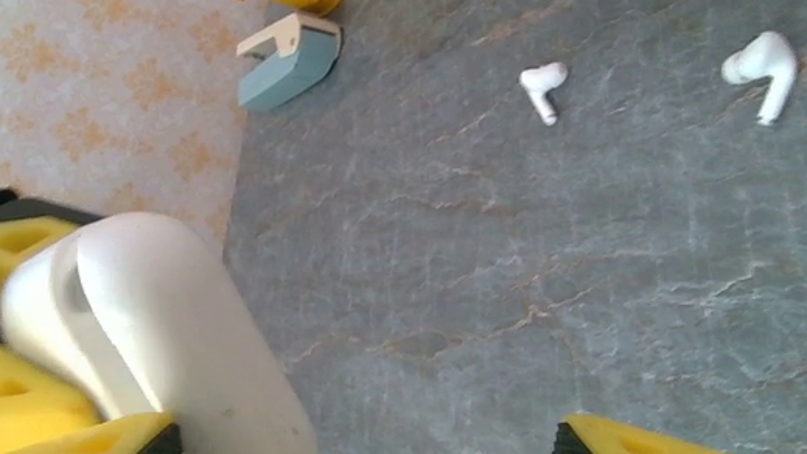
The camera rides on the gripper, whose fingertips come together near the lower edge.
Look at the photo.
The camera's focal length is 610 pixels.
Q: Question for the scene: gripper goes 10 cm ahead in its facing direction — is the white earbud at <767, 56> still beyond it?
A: yes
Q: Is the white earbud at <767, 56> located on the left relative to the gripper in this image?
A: no
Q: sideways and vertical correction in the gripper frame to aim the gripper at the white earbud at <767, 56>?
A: 14.4 cm to the right, 2.8 cm up
